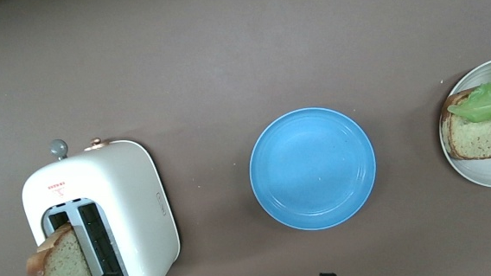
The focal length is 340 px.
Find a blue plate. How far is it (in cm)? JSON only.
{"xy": [313, 160], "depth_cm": 54.7}
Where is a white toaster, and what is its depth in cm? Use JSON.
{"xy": [104, 189], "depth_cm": 41.6}
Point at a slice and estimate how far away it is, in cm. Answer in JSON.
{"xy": [58, 270], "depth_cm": 38.7}
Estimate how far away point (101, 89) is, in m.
0.557
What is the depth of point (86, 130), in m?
0.570
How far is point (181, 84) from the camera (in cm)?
54.7
